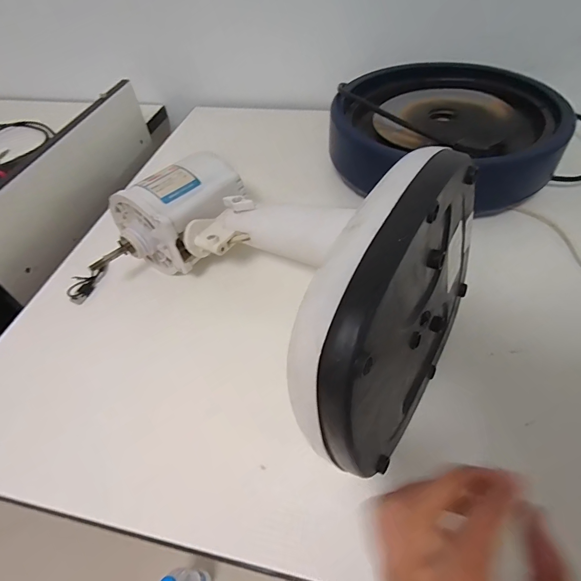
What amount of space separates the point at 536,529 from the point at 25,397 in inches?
16.66

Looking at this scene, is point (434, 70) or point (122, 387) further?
point (434, 70)

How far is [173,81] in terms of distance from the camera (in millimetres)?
784

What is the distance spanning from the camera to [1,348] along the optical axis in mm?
385

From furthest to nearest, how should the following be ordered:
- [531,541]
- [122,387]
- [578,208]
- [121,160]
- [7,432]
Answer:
1. [121,160]
2. [578,208]
3. [122,387]
4. [7,432]
5. [531,541]

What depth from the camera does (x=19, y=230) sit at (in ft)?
1.594

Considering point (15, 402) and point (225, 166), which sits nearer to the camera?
point (15, 402)

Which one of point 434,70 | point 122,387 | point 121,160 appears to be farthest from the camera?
point 121,160

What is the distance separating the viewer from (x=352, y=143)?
0.468 m

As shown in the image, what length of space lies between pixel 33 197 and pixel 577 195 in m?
0.743

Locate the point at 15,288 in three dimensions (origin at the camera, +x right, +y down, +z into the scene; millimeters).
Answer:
(-352, -3, 469)

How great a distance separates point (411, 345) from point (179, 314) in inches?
11.18

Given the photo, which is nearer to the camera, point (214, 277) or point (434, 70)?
point (214, 277)

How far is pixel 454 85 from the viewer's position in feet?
1.887

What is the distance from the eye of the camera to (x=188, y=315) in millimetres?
438

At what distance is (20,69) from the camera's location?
0.845m

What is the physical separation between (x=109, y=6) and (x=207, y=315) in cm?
71.9

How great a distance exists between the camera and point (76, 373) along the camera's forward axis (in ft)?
1.275

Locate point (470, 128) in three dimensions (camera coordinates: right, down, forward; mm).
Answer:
(242, -219, 495)

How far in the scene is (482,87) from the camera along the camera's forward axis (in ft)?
1.835

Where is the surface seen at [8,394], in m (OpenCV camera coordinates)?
(-0.277, 0.103, 0.361)

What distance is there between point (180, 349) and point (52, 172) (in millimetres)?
345

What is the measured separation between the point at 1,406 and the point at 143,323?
5.89 inches
